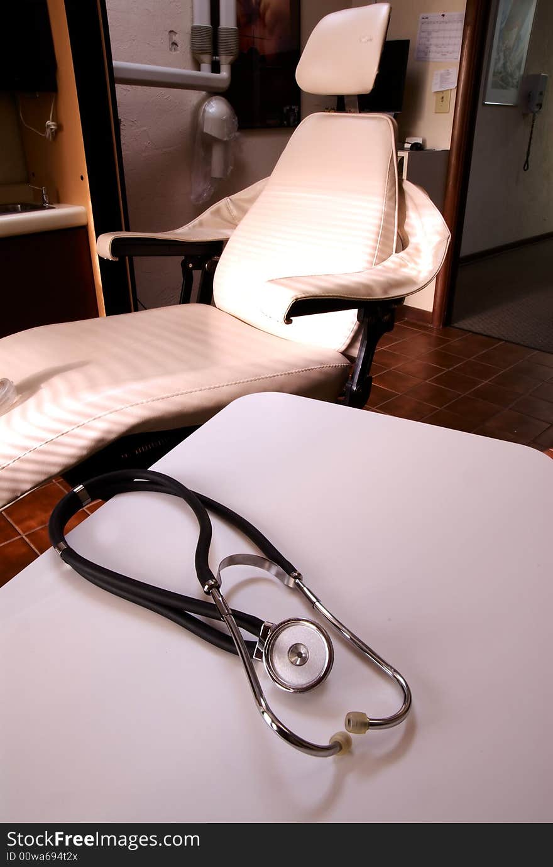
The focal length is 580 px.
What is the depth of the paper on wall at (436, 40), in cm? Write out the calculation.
Edges: (439, 12), (439, 63)
Actual span ≈ 24.9 cm
Span in the image = 63 − 12 = 51 px
Distance from the camera = focal length × actual span ÷ span in the image = 580 × 24.9 ÷ 51 = 283.2 cm
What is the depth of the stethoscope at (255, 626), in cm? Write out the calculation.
Edges: (86, 481), (392, 727)
Actual span ≈ 30.4 cm
Span in the image = √((392 − 86)² + (727 − 481)²) = 393 px
Distance from the camera = focal length × actual span ÷ span in the image = 580 × 30.4 ÷ 393 = 44.9 cm
